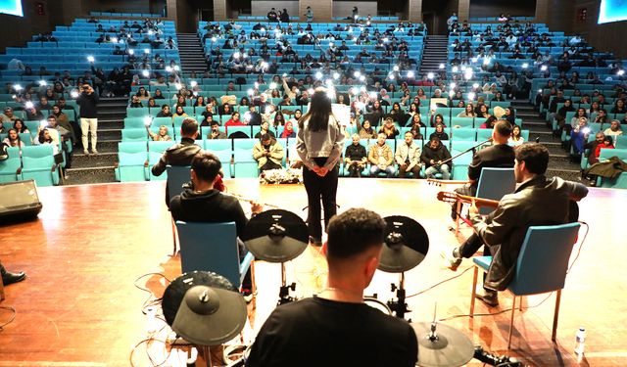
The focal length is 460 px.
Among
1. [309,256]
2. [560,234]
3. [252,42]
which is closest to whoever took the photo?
[560,234]

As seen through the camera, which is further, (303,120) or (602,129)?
(602,129)

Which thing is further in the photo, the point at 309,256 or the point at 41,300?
the point at 309,256

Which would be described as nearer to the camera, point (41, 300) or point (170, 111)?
point (41, 300)

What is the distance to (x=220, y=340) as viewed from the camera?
1634 mm

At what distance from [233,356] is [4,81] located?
11.5m

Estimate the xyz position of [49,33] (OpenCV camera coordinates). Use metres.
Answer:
(-8.77, -4.98, 15.12)

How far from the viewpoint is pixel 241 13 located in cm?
2080

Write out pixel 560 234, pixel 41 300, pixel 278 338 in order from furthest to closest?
pixel 41 300 > pixel 560 234 > pixel 278 338

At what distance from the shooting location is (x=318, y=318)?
1152mm

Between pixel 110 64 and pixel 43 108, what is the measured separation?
12.8 feet

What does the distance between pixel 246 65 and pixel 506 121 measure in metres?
10.3

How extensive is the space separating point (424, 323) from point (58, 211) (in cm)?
479

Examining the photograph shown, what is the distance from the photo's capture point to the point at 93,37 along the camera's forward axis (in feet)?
49.1

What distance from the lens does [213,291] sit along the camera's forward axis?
1.71 meters

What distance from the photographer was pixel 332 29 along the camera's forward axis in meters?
16.9

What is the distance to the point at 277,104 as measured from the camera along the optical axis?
10.0 meters

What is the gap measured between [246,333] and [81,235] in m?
2.62

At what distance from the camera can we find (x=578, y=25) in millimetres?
16562

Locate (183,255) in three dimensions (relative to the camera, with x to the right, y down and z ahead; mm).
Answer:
(-765, 427, 2684)

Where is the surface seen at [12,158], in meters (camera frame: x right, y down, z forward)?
(-4.39, -0.37, 6.64)

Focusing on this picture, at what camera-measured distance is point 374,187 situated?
6.25 metres

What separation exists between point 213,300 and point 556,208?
1.93 meters
